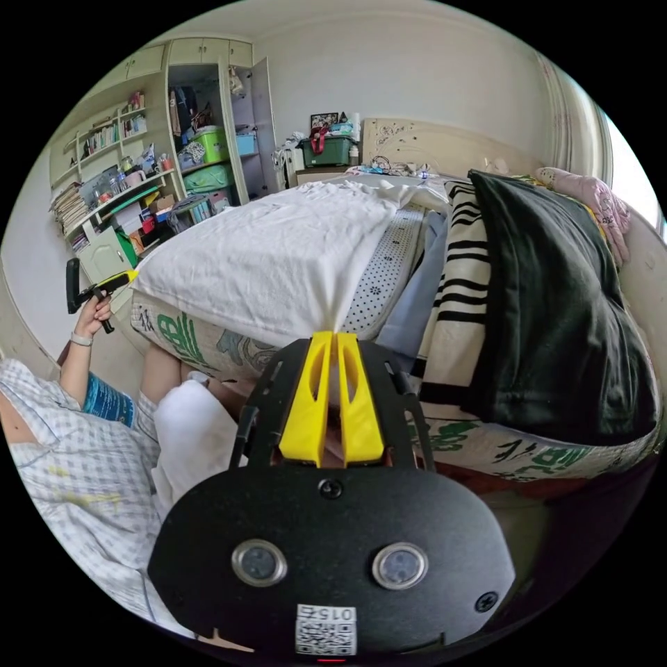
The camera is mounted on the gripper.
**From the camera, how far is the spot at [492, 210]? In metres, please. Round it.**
0.14 metres

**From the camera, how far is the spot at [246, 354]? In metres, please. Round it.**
0.24 metres

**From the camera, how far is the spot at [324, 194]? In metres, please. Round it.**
0.50 metres

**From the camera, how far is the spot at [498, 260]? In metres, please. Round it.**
0.11 metres

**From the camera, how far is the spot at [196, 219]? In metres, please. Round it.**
1.45 metres

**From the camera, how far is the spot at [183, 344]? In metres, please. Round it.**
0.31 metres

